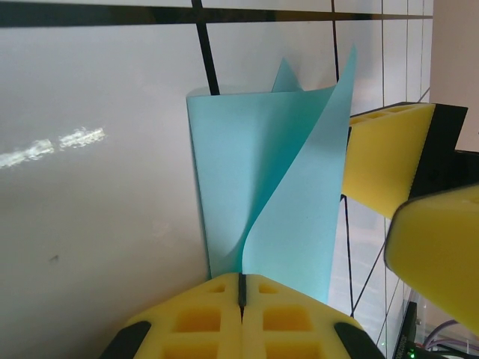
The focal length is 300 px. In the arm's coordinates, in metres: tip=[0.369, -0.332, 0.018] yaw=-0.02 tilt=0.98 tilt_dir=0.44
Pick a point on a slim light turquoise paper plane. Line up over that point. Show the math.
Slim light turquoise paper plane: at (270, 149)
Where the gripper would land: (223, 282)
Offset right in the picture ≈ 0.013 m
Offset up in the picture ≈ 0.044 m
Picture right, in the arm's axes = (cos(yaw), sin(yaw)) = (cos(-0.02), sin(-0.02)) = (1.000, -0.020)
Picture up, in the arm's axes = (-sin(yaw), cos(yaw)) = (0.020, 1.000)
Move = offset right × picture right + offset up × picture up = 0.013 × (1.000, -0.020) + 0.044 × (0.020, 1.000) = (0.014, 0.044) m
Target = tip + move = (0.369, -0.332) + (0.014, 0.044) = (0.383, -0.288) m
Length of the move = √(0.014² + 0.044²) = 0.046 m
Lined up before moving (within 0.02 m)? 0.046 ≥ 0.02, so no
